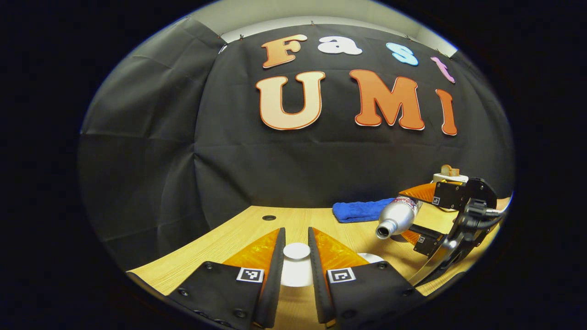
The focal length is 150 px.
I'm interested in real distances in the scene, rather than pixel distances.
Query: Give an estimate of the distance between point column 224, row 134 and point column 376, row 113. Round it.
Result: 0.70 metres
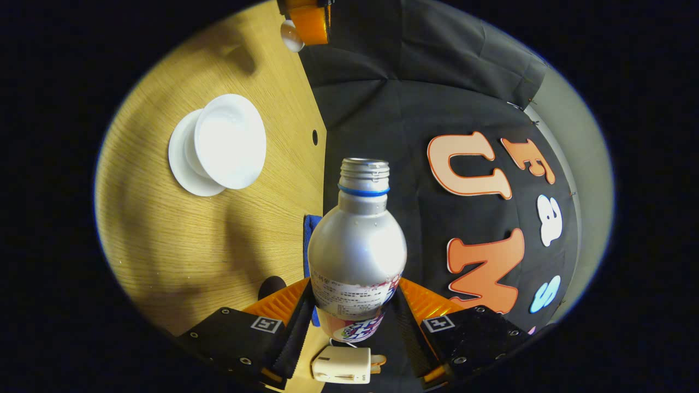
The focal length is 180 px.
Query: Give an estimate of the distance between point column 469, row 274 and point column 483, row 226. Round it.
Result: 0.16 metres
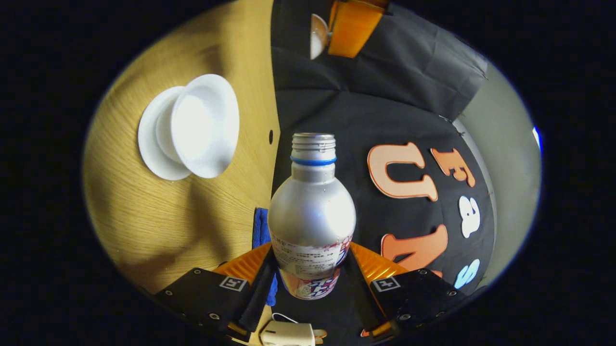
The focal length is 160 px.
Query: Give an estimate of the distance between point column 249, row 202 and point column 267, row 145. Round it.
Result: 0.21 metres
